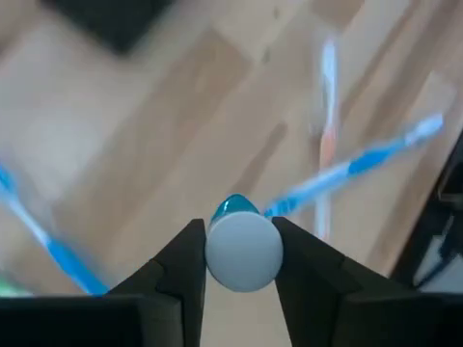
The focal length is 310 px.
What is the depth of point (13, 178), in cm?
19.3
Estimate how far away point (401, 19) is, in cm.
28.7
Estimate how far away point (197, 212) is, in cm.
21.9
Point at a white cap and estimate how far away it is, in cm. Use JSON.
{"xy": [243, 242], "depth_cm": 8.8}
